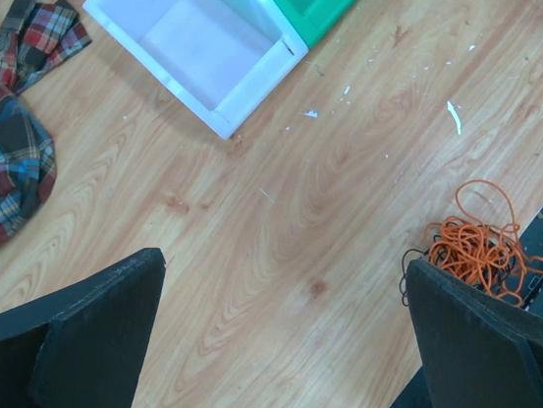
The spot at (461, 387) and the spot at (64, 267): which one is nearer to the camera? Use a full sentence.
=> Weighing the spot at (461, 387) against the spot at (64, 267) for camera distance, the nearer is the spot at (461, 387).
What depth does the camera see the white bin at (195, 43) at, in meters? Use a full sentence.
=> The white bin at (195, 43) sits 0.464 m from the camera.
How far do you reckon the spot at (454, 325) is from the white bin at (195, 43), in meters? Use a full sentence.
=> The vector from the spot at (454, 325) to the white bin at (195, 43) has a length of 0.433 m.
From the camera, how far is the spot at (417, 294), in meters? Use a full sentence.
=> The camera is separated from the spot at (417, 294) by 0.133 m.
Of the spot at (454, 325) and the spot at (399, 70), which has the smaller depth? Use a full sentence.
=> Of the spot at (454, 325) and the spot at (399, 70), the camera is closer to the spot at (454, 325).
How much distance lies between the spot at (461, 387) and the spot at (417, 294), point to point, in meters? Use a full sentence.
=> The vector from the spot at (461, 387) to the spot at (417, 294) has a length of 0.038 m.
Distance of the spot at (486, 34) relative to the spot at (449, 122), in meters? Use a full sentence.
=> The actual distance between the spot at (449, 122) and the spot at (486, 34) is close to 0.094 m.
